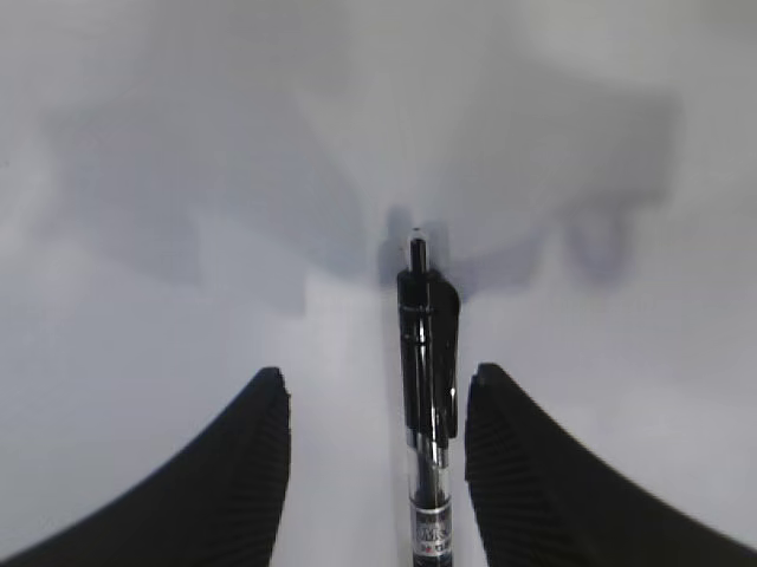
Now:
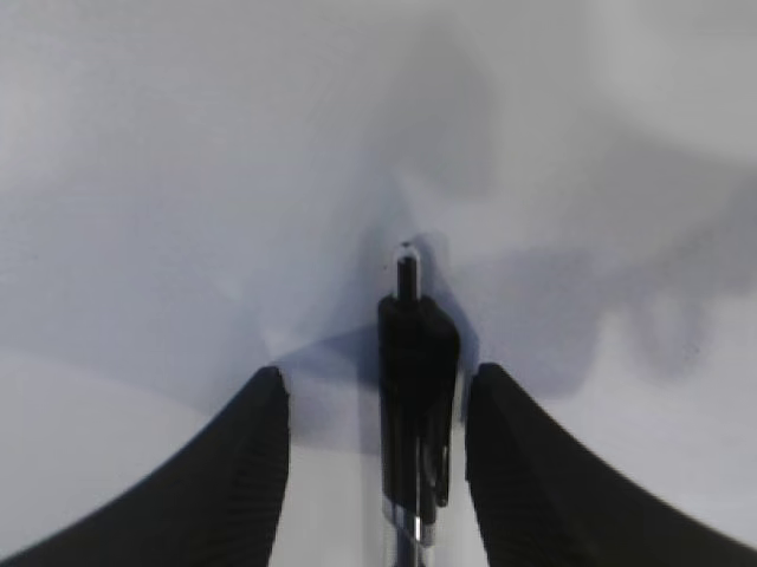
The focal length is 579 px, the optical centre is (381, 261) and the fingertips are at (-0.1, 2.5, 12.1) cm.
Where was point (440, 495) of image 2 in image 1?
[450, 428]
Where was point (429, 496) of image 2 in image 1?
[442, 425]
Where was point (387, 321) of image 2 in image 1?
[404, 288]
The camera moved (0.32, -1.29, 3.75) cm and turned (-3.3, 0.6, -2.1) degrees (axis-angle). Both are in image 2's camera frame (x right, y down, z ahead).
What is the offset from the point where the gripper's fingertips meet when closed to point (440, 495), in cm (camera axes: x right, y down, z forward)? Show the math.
In image 1: (450, 428)
Lens distortion: small
Corrected for the turn = (450, 428) rotated by (3.3, -0.6, 2.1) degrees = (437, 395)
Shift in y = 395 − 495 = -100 px
Pixels from centre = 395 − 261 = 134 px
Depth = (focal length × move down − pixels from centre × move ahead) ÷ shift = (579 × (-1.29) − 134 × 3.75) ÷ (-100) = (-746.91 − 502.5) ÷ (-100) = -1249.41 ÷ (-100) = 12.5 cm
Right of the camera = (x − centre x) × depth ÷ focal length = (440 − 381) × 12.5 ÷ 579 = 1.3 cm
Down from the camera = (y − centre y) × depth ÷ focal length = (495 − 261) × 12.5 ÷ 579 = 5.1 cm
From the fingertips = (right, down, depth) − fingertips = (1.3, 5.1, 12.5) − (-0.1, 2.5, 12.1) = (1.4, 2.6, 0.4) cm
Is that point where the fingertips would close? no
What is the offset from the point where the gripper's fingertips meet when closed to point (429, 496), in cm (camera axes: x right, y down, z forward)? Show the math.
In image 1: (442, 425)
Lens distortion: small
Corrected for the turn = (442, 425) rotated by (3.3, -0.6, 2.1) degrees = (430, 391)
Shift in y = 391 − 496 = -105 px
Pixels from centre = 391 − 261 = 130 px
Depth = (focal length × move down − pixels from centre × move ahead) ÷ shift = (579 × (-1.29) − 130 × 3.75) ÷ (-105) = (-746.91 − 487.5) ÷ (-105) = -1234.41 ÷ (-105) = 11.8 cm
Right of the camera = (x − centre x) × depth ÷ focal length = (429 − 381) × 11.8 ÷ 579 = 1.0 cm
Down from the camera = (y − centre y) × depth ÷ focal length = (496 − 261) × 11.8 ÷ 579 = 4.8 cm
From the fingertips = (right, down, depth) − fingertips = (1.0, 4.8, 11.8) − (-0.1, 2.5, 12.1) = (1.1, 2.3, -0.3) cm
Is that point where the fingertips would close? no
